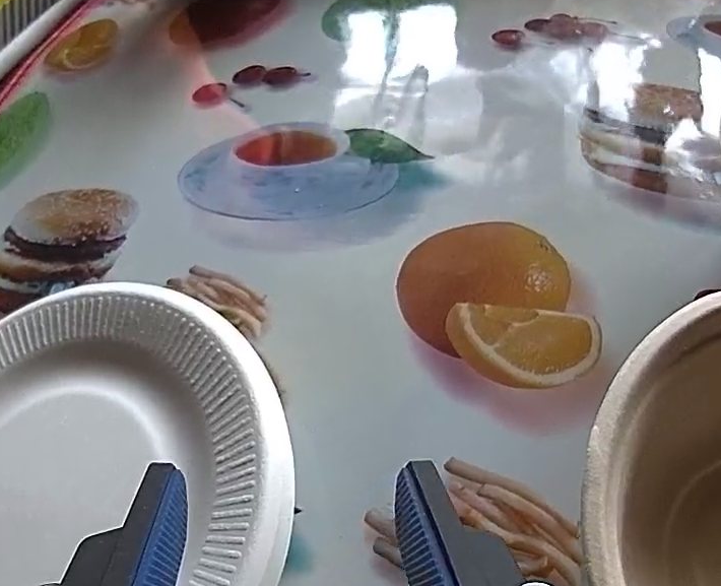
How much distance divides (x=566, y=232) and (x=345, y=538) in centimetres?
14.3

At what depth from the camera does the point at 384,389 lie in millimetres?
211

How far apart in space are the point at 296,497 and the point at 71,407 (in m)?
0.096

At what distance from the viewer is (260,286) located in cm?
24.7

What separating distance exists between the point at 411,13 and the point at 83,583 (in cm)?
36.1

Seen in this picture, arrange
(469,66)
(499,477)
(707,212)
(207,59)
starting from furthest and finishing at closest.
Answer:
(207,59) → (469,66) → (707,212) → (499,477)

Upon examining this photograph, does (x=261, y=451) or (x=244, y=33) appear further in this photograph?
(x=244, y=33)

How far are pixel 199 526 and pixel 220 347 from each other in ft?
0.195

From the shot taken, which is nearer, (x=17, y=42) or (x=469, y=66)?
(x=469, y=66)

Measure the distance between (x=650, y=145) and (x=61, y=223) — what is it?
293 mm

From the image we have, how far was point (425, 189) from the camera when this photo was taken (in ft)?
0.866

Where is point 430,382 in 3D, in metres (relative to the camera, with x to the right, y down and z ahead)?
(0.024, 0.030, 0.210)

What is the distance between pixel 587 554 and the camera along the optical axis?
12.6cm

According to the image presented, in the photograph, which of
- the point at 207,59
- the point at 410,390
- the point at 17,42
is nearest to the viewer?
the point at 410,390

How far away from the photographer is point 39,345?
227 millimetres

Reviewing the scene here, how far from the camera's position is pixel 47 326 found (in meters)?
0.227

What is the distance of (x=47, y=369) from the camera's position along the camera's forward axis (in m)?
0.226

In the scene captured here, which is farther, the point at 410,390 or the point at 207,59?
the point at 207,59

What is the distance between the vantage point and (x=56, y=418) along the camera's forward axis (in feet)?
0.710

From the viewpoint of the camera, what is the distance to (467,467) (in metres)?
0.189

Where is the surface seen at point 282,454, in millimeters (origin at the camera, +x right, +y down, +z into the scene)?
(-22, 47, 178)

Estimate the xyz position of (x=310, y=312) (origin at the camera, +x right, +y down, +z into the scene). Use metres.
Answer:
(-0.019, 0.007, 0.236)

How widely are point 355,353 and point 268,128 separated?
5.71 inches
